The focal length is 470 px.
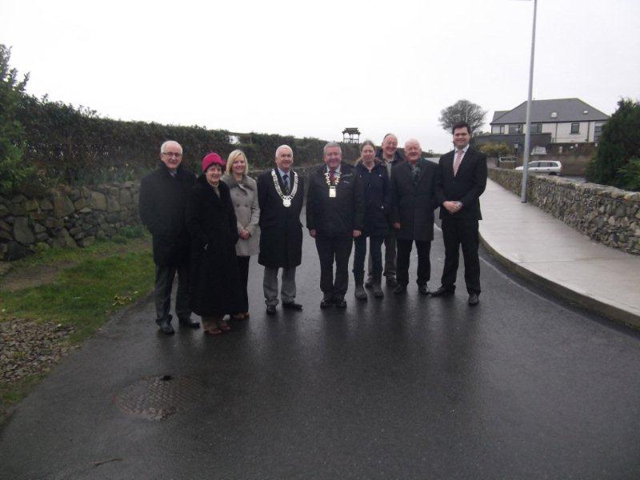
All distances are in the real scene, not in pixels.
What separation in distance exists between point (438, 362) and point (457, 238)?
2.36 m

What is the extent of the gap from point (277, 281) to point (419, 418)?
2828 millimetres

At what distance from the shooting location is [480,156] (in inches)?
238

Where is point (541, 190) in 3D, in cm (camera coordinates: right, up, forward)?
(703, 156, 1509)

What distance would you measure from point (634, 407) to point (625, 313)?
2.06 meters

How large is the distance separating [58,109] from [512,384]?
8710mm

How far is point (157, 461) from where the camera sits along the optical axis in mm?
2957

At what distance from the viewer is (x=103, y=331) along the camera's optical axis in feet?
17.3

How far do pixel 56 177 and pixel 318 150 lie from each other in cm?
2031

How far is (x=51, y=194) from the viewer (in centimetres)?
819

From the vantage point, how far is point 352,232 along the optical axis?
5.91 m

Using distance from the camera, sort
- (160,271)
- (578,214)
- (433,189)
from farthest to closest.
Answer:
(578,214) > (433,189) > (160,271)

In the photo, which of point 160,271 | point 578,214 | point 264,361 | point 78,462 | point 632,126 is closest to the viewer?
point 78,462

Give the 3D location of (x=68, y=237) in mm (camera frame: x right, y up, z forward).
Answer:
(-4518, 50, 8523)

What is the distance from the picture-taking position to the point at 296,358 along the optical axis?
4453mm

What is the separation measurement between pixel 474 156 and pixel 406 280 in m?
1.88

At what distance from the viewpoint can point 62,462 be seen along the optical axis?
296 cm

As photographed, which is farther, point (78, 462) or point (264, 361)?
point (264, 361)

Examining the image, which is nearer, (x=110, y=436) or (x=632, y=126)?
(x=110, y=436)

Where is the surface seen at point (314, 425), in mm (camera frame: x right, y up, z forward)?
(-36, -1288, 3301)

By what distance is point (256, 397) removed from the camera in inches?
147

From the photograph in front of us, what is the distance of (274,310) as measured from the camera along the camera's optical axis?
18.9 ft

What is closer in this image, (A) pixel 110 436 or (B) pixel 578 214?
(A) pixel 110 436
